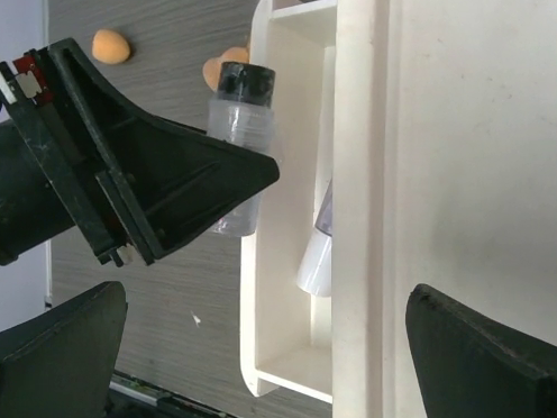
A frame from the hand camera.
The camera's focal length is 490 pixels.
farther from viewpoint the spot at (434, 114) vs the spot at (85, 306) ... The spot at (434, 114).
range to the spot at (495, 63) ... 14.9 cm.
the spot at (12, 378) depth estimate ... 8.1 cm.
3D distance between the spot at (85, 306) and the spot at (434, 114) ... 12.0 cm.
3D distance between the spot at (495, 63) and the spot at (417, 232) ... 5.7 cm.
